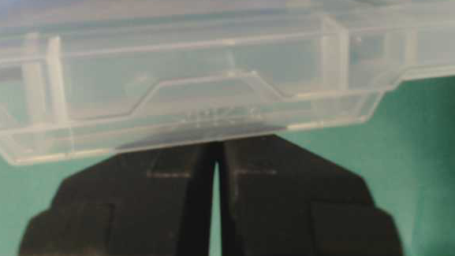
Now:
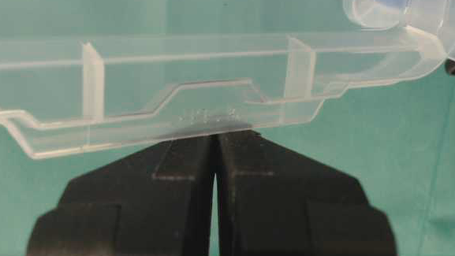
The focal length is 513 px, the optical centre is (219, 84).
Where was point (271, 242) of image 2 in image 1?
on the gripper
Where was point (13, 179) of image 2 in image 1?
out of view
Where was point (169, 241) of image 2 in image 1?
on the gripper
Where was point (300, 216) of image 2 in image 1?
on the gripper
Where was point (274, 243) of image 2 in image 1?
on the gripper
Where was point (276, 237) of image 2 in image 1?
on the gripper
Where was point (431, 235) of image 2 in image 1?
out of view
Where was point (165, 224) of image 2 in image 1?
on the gripper
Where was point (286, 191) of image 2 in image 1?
on the gripper
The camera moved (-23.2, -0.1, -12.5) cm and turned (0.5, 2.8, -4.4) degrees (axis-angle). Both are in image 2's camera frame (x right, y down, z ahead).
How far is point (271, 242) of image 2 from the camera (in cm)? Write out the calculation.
Same point in image 1: it moves with the camera, so can't triangulate
Depth by eye ~ 7.5 cm
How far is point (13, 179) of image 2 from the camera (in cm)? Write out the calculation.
Same point in image 1: out of view, so can't triangulate
Depth by eye ~ 34.0 cm
